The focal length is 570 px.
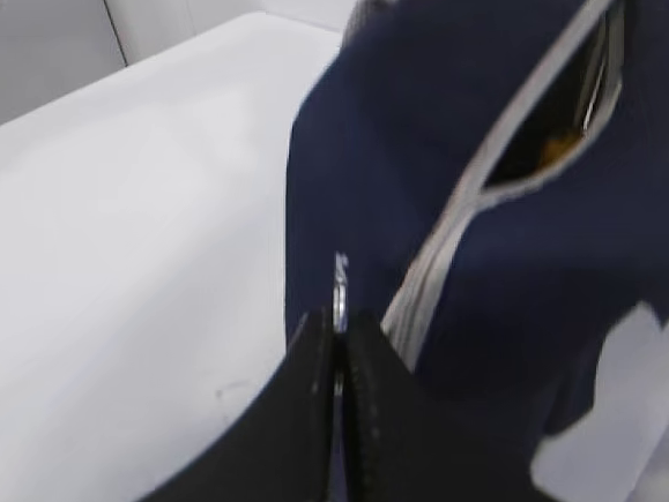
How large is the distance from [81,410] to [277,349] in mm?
122

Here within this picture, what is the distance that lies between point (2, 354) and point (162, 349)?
11.2cm

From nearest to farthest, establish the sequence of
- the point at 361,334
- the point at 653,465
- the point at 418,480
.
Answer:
the point at 418,480, the point at 361,334, the point at 653,465

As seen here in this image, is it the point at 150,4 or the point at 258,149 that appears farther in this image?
the point at 150,4

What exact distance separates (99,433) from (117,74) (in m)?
0.494

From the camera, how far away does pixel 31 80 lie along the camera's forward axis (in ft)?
3.281

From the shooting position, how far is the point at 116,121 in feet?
1.990

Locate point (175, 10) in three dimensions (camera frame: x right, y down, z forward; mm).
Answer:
(-260, -393, 922)

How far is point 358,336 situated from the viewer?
103mm

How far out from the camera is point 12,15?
0.931 metres

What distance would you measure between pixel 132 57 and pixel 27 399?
2.947 ft

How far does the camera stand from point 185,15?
91.2cm

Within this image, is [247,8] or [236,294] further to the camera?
[247,8]

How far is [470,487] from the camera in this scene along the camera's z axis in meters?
0.063

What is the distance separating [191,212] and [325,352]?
15.74 inches

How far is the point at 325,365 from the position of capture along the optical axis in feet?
0.309

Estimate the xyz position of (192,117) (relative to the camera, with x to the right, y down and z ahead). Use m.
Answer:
(-0.150, -0.142, 0.598)

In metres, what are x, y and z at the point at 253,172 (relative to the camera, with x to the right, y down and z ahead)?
(-0.073, -0.071, 0.512)

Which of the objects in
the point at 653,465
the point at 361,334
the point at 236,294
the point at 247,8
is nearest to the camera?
the point at 361,334

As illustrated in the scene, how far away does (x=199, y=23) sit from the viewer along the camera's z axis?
2.958ft

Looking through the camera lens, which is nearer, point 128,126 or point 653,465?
point 653,465

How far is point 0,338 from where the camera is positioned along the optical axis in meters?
0.401

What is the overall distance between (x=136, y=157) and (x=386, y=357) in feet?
1.667
